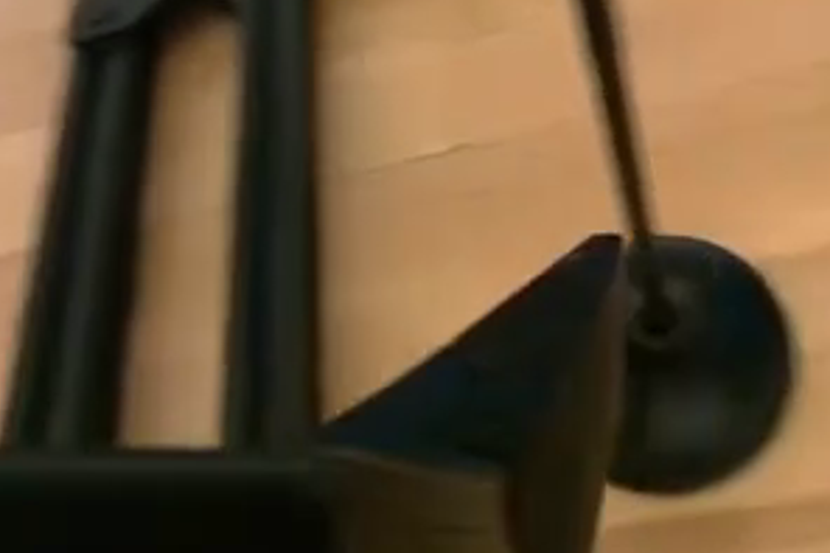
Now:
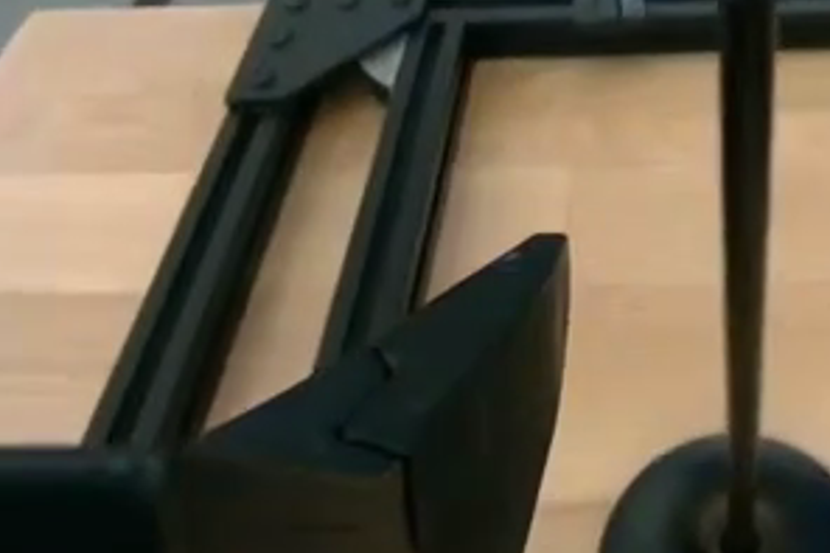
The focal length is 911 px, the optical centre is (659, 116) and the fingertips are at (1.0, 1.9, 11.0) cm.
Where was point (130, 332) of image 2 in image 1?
[26, 286]
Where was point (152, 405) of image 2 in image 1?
[71, 346]
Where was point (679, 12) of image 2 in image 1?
out of view
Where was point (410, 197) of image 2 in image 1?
[286, 99]
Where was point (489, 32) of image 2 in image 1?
out of view
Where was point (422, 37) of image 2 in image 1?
out of view
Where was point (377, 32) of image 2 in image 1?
out of view
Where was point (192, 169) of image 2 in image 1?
[45, 122]
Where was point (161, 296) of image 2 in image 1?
[51, 245]
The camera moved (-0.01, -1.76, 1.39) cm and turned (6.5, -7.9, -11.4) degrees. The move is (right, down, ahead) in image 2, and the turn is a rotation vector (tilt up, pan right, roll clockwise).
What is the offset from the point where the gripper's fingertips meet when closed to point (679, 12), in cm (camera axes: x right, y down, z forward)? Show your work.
In image 1: out of view, so can't triangulate
Depth by eye ≈ 34.2 cm
Right of the camera = (x − centre x) × depth ÷ focal length = (679 − 659) × 34.2 ÷ 911 = 0.8 cm
Down from the camera = (y − centre y) × depth ÷ focal length = (12 − 116) × 34.2 ÷ 911 = -3.9 cm
Offset = (right, down, depth) − fingertips = (0.8, -3.9, 34.2) − (1.0, 1.9, 11.0) = (-0.2, -5.8, 23.2) cm
Between the fingers? no
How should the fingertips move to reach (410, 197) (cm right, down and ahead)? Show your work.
In image 1: (286, 99)
Lens distortion: small
Without the rotation = (286, 99) rotated by (-6.5, 7.9, 11.4) degrees = (425, 142)
Parallax in y = 142 − 197 = -55 px
Pixels from centre = 142 − 116 = 26 px
Depth = (focal length × move down − pixels from centre × move ahead) ÷ parallax = (911 × (-1.76) − 26 × 1.39) ÷ (-55) = (-1603.36 − 36.14) ÷ (-55) = -1639.5 ÷ (-55) = 29.8 cm
Right of the camera = (x − centre x) × depth ÷ focal length = (410 − 659) × 29.8 ÷ 911 = -8.1 cm
Down from the camera = (y − centre y) × depth ÷ focal length = (197 − 116) × 29.8 ÷ 911 = 2.6 cm
Offset = (right, down, depth) − fingertips = (-8.1, 2.6, 29.8) − (1.0, 1.9, 11.0) = (-9.1, 0.7, 18.8) cm
Between the fingers? no
